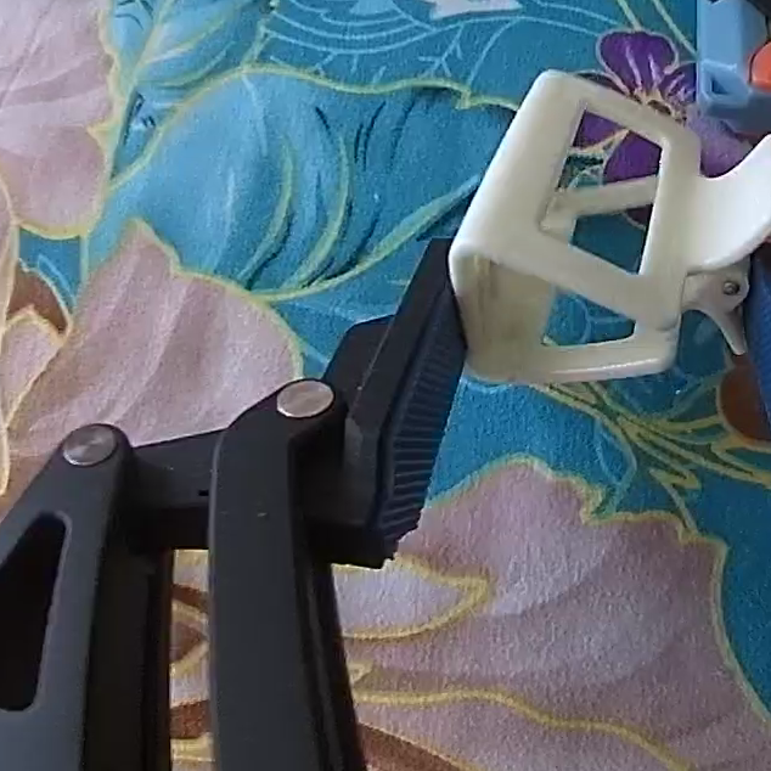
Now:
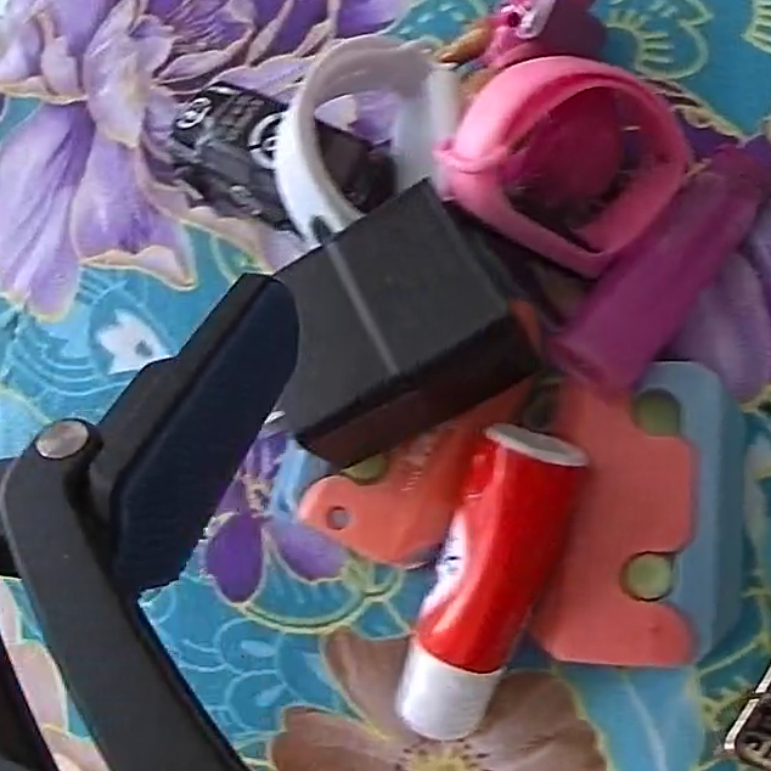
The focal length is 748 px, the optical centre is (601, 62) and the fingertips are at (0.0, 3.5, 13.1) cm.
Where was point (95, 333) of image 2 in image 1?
out of view
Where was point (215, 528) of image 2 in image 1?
[612, 147]
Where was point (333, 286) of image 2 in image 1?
out of view
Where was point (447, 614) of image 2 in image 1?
out of view
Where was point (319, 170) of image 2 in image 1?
out of view
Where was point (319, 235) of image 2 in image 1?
out of view
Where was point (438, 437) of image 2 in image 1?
out of view
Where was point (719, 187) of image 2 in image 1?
out of view
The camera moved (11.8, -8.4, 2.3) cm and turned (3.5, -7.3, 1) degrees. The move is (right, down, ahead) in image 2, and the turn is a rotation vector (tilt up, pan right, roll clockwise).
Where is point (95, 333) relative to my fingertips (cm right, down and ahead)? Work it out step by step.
In image 1: out of view, so can't triangulate
Estimated depth ≈ 16.9 cm
Right of the camera ≈ -14.6 cm
Down from the camera ≈ 7.8 cm
Offset = (right, down, depth) - fingertips = (-14.6, 7.8, 16.9) - (0.0, 3.5, 13.1) = (-14.6, 4.3, 3.8) cm
Between the fingers? no
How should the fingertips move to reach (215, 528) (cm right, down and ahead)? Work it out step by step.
In image 1: (612, 147)
Lens distortion: too large to triangulate
Estimated depth ≈ 13.9 cm
Right of the camera ≈ -9.5 cm
Down from the camera ≈ 11.4 cm
Offset = (right, down, depth) - fingertips = (-9.5, 11.4, 13.9) - (0.0, 3.5, 13.1) = (-9.5, 7.9, 0.8) cm
Between the fingers? no
